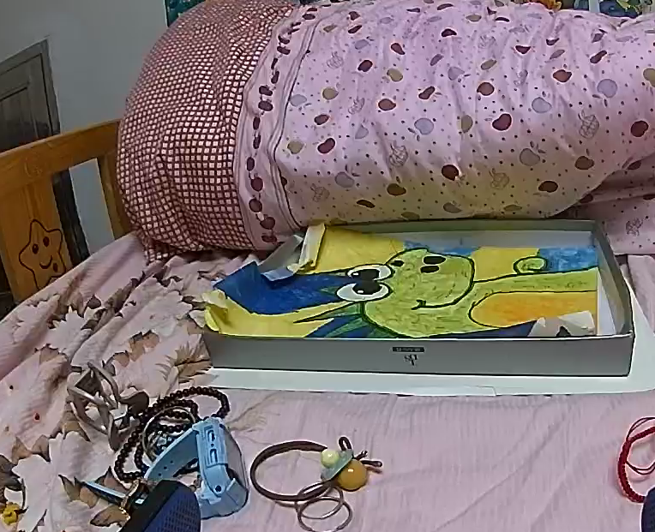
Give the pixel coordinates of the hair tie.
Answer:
[313,475]

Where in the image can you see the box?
[422,358]

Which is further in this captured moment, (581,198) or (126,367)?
(581,198)

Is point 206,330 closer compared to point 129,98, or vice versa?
point 206,330

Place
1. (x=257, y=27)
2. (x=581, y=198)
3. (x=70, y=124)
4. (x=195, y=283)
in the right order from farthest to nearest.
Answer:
1. (x=70, y=124)
2. (x=257, y=27)
3. (x=195, y=283)
4. (x=581, y=198)

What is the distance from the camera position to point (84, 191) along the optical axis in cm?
160.9

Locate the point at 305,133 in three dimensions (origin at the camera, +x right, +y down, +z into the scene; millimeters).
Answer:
(-28, -151, 588)

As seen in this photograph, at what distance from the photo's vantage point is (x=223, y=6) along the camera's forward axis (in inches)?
31.57

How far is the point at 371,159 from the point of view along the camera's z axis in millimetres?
545

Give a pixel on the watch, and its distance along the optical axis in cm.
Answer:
[209, 466], 27.3 cm

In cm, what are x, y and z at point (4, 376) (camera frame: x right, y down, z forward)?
(-33.7, 9.8, 46.1)

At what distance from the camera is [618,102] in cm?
42.3

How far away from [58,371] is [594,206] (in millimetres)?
586

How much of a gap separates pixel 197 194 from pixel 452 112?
0.326 meters

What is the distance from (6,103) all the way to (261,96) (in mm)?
1437

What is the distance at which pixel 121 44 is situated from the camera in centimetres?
136.5

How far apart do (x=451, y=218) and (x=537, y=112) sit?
159 mm

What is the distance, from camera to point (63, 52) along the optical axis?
141.6 cm

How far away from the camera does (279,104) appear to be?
615 millimetres

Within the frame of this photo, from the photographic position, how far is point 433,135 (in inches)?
20.32

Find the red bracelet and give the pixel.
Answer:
(651, 466)
